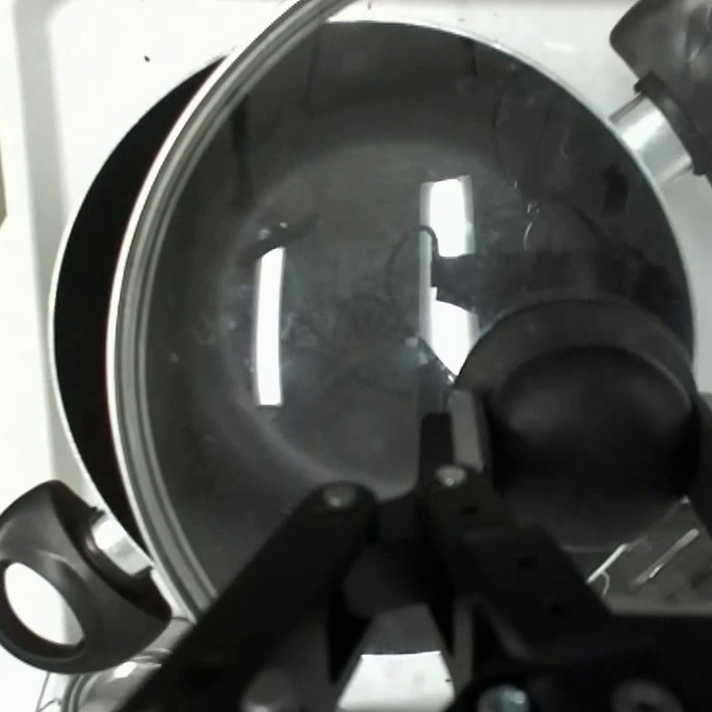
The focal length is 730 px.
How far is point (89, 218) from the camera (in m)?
0.287
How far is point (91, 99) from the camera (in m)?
0.371
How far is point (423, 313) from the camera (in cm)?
21.8
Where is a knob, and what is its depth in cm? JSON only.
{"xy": [589, 395], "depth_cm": 15.1}
